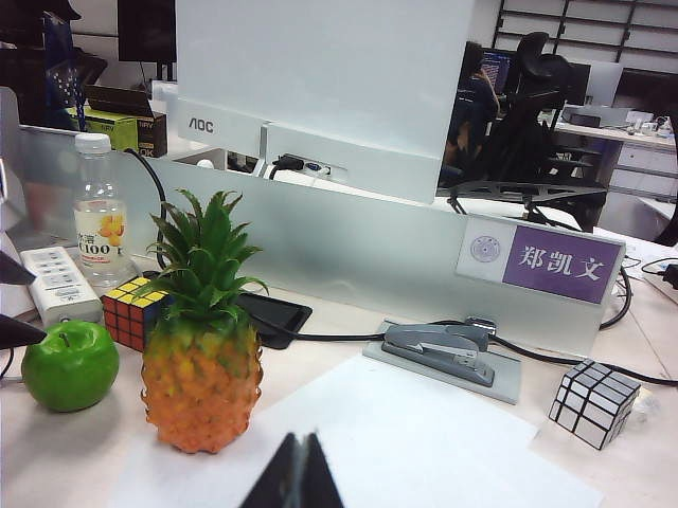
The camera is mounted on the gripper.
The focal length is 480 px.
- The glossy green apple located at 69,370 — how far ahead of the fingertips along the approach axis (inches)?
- That'd be 9.3 in.
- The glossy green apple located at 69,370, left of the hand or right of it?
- I'm going with left.
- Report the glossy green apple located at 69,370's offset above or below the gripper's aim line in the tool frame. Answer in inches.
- Move 8.9 in down.
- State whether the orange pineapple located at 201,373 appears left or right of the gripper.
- Going by the photo, left.
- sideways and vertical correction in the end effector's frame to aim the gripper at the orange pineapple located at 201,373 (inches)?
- Shift 4.3 in left and 7.8 in down.
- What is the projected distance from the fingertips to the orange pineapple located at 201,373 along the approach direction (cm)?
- 20.9 cm in the pointing direction.
